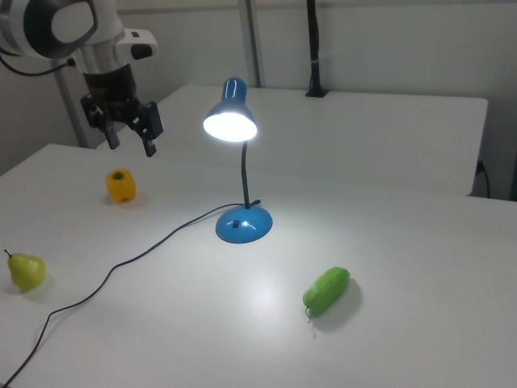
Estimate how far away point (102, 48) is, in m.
0.727
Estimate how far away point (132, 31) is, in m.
0.779
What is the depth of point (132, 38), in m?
0.758
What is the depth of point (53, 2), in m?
0.622
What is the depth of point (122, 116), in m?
0.821
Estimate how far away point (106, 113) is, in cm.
83.2
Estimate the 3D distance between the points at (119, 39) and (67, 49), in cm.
10.6
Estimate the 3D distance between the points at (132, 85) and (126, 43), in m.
0.077
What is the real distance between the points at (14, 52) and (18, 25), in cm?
6.1
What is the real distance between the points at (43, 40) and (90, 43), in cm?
9.9
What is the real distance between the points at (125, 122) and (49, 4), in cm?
24.5
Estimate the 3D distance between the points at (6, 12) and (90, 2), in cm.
10.7
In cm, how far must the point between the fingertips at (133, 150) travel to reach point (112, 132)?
5.0
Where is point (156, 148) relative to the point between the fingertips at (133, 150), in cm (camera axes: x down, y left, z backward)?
-0.2, -4.7, 2.5
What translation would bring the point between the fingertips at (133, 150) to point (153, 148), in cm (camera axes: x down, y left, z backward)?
-0.1, -4.3, 3.4
